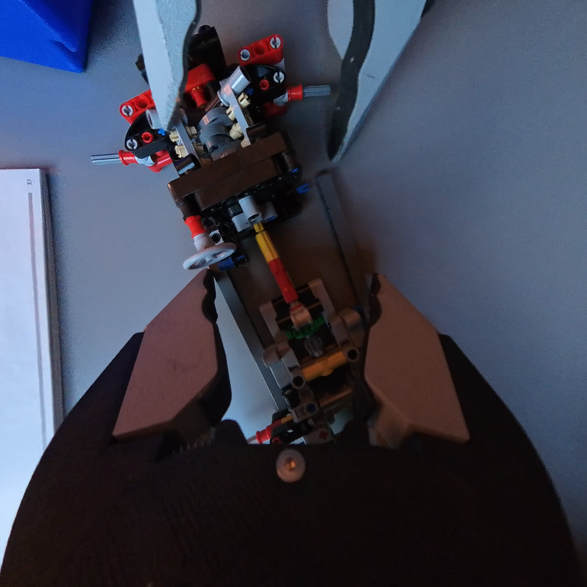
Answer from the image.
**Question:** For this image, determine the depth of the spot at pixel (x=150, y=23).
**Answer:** Roughly 0.083 metres.

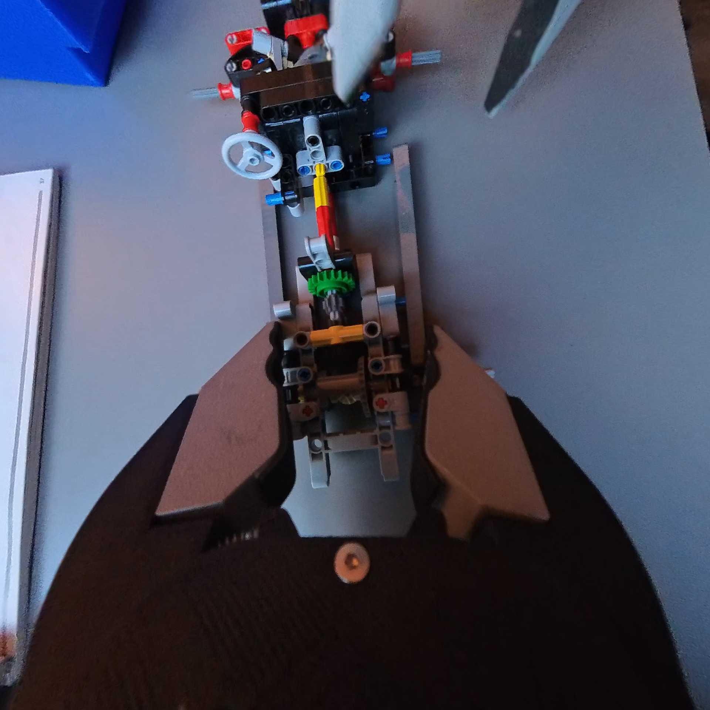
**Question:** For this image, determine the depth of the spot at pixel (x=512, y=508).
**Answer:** Roughly 0.062 metres.

